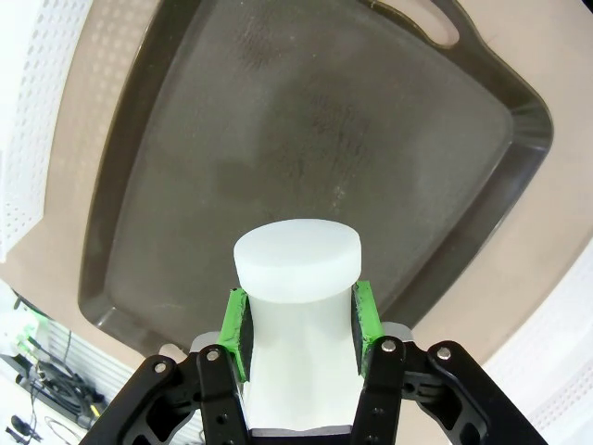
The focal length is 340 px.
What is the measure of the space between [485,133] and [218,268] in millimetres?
242

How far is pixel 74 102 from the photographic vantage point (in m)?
0.23

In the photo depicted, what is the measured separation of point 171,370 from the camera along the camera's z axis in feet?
0.30

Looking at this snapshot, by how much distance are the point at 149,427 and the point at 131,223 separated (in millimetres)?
227

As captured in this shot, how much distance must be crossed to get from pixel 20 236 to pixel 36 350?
0.51m

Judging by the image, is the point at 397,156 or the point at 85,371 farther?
the point at 85,371

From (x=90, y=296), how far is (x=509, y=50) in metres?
0.43

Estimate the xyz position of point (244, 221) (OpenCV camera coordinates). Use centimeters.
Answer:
(-4.2, -0.8, 26.2)

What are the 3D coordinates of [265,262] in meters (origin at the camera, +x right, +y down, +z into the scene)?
(-0.012, 0.012, 0.125)

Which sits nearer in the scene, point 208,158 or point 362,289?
point 362,289

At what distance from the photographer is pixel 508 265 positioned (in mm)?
265

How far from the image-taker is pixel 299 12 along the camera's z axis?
190 mm

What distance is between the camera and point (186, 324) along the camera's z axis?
1.049ft

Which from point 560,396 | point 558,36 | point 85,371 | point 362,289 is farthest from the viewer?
point 85,371

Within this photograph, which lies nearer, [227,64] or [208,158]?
[227,64]

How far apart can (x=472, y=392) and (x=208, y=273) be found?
0.25 metres

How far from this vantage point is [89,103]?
0.751ft

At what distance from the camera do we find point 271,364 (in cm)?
13.4

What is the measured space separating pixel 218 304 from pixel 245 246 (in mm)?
183

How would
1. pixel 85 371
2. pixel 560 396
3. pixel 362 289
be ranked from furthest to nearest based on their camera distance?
pixel 85 371 > pixel 560 396 > pixel 362 289

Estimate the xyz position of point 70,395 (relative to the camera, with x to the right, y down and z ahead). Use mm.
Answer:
(-568, 411, 635)

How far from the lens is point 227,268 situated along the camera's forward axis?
28.4 cm

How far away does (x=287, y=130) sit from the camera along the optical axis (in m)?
0.23
